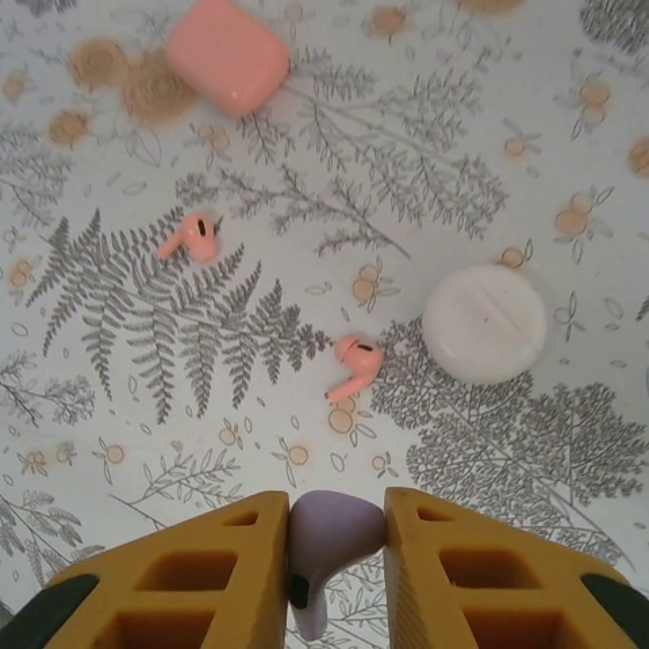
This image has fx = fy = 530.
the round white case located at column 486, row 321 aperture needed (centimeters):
5
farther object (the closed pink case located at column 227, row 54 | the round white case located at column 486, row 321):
closed pink case
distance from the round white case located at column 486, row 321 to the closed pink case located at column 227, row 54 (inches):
7
